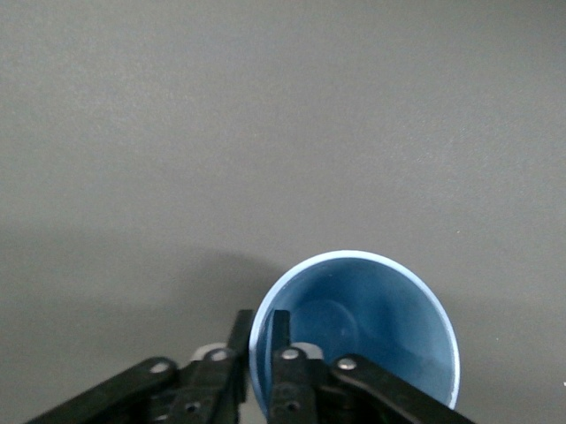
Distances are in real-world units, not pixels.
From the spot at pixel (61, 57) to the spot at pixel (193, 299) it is 17.4 centimetres.
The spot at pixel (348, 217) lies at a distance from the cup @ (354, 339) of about 7.9 centimetres.
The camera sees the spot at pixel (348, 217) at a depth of 23.4 centimetres.
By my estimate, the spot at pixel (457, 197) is 24.0 centimetres from the camera.
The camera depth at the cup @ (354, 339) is 21.3 centimetres.
